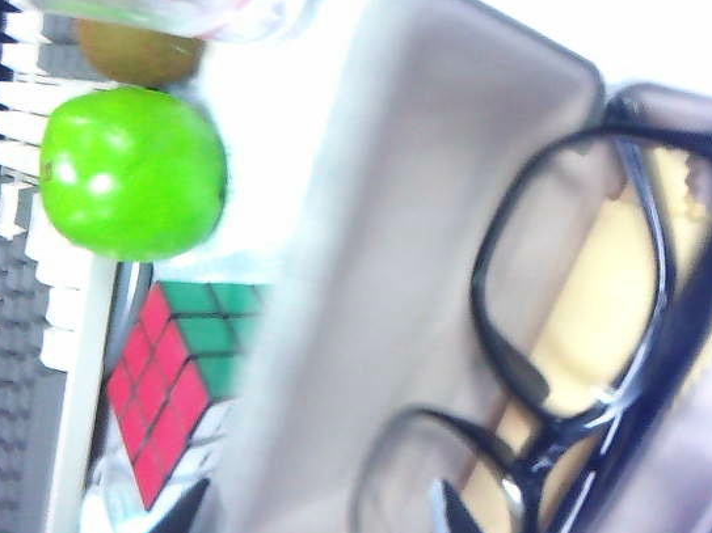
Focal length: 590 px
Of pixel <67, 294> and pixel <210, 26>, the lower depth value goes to pixel <210, 26>.
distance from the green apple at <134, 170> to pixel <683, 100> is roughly 20.2 cm
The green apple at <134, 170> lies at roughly 24.6 cm from the camera.
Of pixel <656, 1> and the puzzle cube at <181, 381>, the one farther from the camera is the puzzle cube at <181, 381>.
